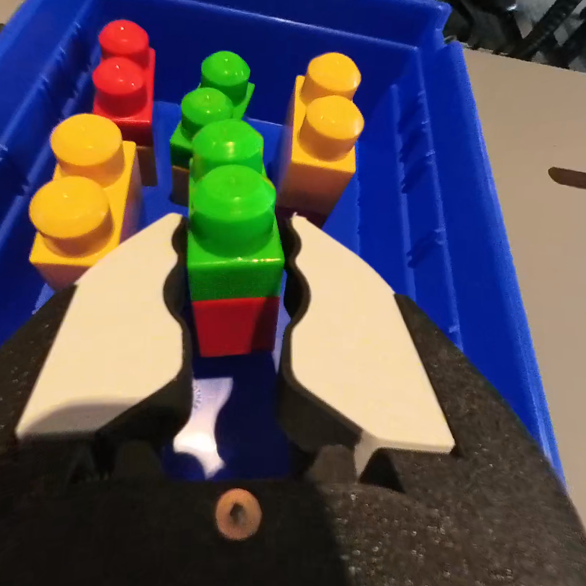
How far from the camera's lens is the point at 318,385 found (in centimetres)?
7.3

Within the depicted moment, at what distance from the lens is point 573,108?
432 mm

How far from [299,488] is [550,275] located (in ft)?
1.099

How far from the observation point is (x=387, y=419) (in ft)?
0.230

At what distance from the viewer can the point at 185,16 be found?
0.688 ft

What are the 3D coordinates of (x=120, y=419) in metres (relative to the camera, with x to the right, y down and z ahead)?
(-0.029, 0.020, 0.063)

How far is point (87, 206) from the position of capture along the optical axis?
0.394 ft

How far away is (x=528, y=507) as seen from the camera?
2.48 inches

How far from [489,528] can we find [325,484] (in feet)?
0.072

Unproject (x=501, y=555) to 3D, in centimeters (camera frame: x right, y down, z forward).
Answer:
(2.5, 3.2, 5.7)

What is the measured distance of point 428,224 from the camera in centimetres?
19.0

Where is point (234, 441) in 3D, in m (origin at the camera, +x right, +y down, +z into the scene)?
(-0.032, 0.071, 0.198)

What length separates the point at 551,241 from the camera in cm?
34.4

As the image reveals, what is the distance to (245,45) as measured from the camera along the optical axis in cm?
22.7
